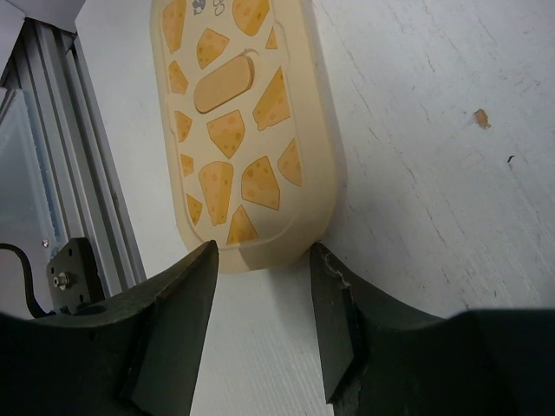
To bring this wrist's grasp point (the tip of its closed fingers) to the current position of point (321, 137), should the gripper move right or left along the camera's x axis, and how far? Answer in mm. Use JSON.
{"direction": "right", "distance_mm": 25}

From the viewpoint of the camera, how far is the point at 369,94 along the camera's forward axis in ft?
0.45

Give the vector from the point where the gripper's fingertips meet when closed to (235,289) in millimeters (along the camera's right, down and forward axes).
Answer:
(-16, 24, 32)

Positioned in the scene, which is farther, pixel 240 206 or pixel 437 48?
pixel 240 206

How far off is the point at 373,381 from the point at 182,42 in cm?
19.0

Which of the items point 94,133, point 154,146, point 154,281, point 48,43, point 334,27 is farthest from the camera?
point 48,43

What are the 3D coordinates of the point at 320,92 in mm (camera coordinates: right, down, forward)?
(19, -53, 147)

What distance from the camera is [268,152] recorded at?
0.15 meters

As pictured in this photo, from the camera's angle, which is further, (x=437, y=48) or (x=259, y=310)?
(x=259, y=310)

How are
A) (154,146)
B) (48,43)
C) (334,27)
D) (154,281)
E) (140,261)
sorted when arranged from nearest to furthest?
(154,281)
(334,27)
(154,146)
(140,261)
(48,43)

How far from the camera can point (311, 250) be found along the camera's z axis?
0.487ft

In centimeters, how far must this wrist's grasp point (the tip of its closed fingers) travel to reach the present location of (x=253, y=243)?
1.2

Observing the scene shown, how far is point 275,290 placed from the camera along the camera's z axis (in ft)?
0.54

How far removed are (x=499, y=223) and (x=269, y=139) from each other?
96 millimetres

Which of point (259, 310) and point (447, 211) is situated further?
point (259, 310)

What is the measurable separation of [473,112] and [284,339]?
0.12m

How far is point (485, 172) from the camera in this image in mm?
113

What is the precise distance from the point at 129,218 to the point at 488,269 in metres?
0.24

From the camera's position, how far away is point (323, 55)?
0.485 ft

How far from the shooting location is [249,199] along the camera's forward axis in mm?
162

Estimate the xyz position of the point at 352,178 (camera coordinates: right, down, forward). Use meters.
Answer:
(0.031, -0.014, 0.141)

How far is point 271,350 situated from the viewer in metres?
0.17

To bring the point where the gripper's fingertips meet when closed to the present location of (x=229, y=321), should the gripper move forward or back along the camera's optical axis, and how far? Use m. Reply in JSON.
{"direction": "forward", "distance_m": 0.035}

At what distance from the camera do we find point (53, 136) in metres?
0.32

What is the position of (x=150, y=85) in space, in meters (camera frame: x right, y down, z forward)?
(-0.084, -0.085, 0.224)

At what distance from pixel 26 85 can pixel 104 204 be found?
18.9 centimetres

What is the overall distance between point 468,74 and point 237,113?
99 mm
